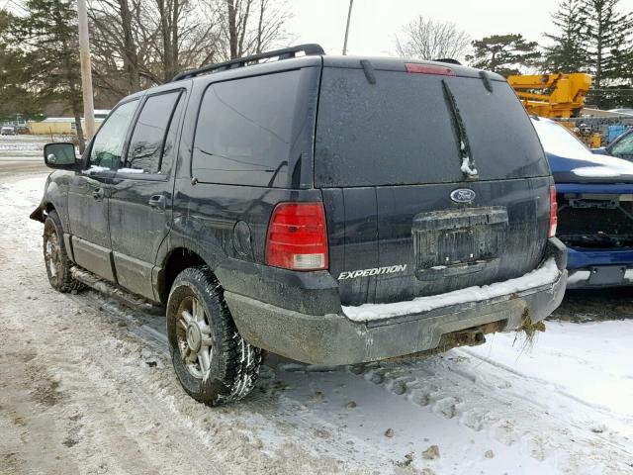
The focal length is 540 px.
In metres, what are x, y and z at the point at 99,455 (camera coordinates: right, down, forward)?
(-1.14, 1.15, 2.84)

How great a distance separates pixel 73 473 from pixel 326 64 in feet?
7.92

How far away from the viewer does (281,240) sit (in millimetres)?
2615

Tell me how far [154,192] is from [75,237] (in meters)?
1.85

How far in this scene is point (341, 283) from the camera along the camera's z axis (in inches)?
104

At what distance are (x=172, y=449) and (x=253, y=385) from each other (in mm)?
588

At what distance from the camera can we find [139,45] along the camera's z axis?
17125 millimetres

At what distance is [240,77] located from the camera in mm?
3168

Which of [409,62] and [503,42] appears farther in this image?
[503,42]

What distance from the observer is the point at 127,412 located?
10.7 ft

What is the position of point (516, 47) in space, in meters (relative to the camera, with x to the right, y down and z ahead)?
(16.79, -15.88, 45.22)

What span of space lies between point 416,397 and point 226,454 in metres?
1.27

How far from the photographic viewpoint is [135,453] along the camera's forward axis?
2846 millimetres

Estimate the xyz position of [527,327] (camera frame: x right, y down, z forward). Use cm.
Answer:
(127, 54, 325)

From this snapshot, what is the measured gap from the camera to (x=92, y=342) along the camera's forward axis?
4.35m

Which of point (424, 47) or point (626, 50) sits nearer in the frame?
point (424, 47)

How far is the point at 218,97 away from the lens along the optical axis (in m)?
3.30

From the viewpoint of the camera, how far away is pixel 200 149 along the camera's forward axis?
329 centimetres

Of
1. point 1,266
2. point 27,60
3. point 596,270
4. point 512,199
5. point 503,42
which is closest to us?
point 512,199

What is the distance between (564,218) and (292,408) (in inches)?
143

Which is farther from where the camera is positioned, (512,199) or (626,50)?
(626,50)

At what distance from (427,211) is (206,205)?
1.25m

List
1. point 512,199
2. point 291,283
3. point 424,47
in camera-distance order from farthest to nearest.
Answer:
point 424,47
point 512,199
point 291,283
